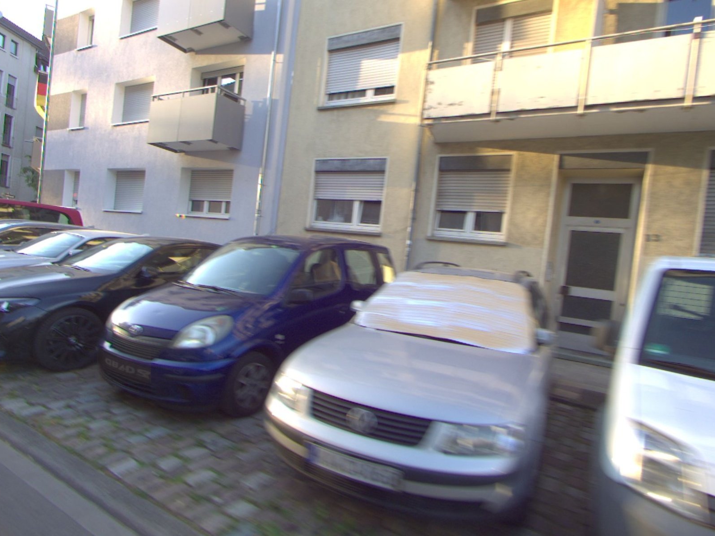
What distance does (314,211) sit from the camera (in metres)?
10.8

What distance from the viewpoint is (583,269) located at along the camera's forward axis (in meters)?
8.02

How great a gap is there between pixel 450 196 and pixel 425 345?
6.30 meters

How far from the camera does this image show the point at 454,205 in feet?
29.0

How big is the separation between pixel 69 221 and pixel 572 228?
12.0 m

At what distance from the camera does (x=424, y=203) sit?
358 inches

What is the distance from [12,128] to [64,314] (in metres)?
48.3

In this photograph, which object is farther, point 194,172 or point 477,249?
point 194,172

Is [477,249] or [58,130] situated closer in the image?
[477,249]

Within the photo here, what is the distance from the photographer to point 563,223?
821 cm

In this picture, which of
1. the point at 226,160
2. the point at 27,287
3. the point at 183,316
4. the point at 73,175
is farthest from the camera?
the point at 73,175

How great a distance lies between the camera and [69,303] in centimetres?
465

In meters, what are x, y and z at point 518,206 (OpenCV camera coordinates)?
(2.97, -1.10, 8.09)

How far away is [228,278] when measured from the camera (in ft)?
16.2

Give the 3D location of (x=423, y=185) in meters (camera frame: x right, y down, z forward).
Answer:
(1.38, -1.63, 9.12)

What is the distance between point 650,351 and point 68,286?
17.5 feet

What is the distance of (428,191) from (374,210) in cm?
602

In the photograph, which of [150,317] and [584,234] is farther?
[584,234]

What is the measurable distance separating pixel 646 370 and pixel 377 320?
1840 mm

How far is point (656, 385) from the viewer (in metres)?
2.36

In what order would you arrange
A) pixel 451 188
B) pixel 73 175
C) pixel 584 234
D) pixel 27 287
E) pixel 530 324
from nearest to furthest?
pixel 530 324 → pixel 27 287 → pixel 584 234 → pixel 451 188 → pixel 73 175

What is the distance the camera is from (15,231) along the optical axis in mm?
9087

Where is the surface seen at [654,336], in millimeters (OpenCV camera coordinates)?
(1943, 432, 2829)
